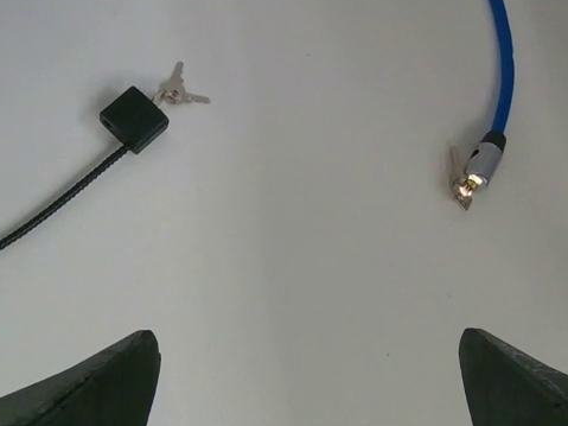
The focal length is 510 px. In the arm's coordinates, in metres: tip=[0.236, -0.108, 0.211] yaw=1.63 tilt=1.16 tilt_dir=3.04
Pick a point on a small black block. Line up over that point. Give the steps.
Small black block: pixel (133, 116)
Spot straight below the gripper: (207, 376)
Offset right in the picture ≈ -0.059 m
Offset up in the picture ≈ 0.169 m
Picture right, in the arm's axes = (cos(yaw), sin(yaw)) = (cos(1.63), sin(1.63)) = (-0.059, 0.998)
Picture up, in the arm's axes = (-sin(yaw), cos(yaw)) = (-0.998, -0.059)
Move = offset right × picture right + offset up × picture up = -0.059 × (-0.059, 0.998) + 0.169 × (-0.998, -0.059) = (-0.165, -0.069) m
Goal = tip + move = (0.236, -0.108) + (-0.165, -0.069) = (0.071, -0.177) m
Distance to move = √((-0.165)² + (-0.069)²) = 0.179 m
Lined up already (within 0.02 m)? 0.179 ≥ 0.02, so no
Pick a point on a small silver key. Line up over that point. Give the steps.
Small silver key: pixel (171, 93)
Spot straight below the gripper: (207, 376)
Offset right in the picture ≈ -0.036 m
Offset up in the picture ≈ 0.200 m
Picture right, in the arm's axes = (cos(yaw), sin(yaw)) = (cos(1.63), sin(1.63)) = (-0.059, 0.998)
Picture up, in the arm's axes = (-sin(yaw), cos(yaw)) = (-0.998, -0.059)
Move = offset right × picture right + offset up × picture up = -0.036 × (-0.059, 0.998) + 0.200 × (-0.998, -0.059) = (-0.197, -0.048) m
Goal = tip + move = (0.236, -0.108) + (-0.197, -0.048) = (0.039, -0.156) m
Distance to move = √((-0.197)² + (-0.048)²) = 0.203 m
Lined up already (within 0.02 m)? 0.203 ≥ 0.02, so no
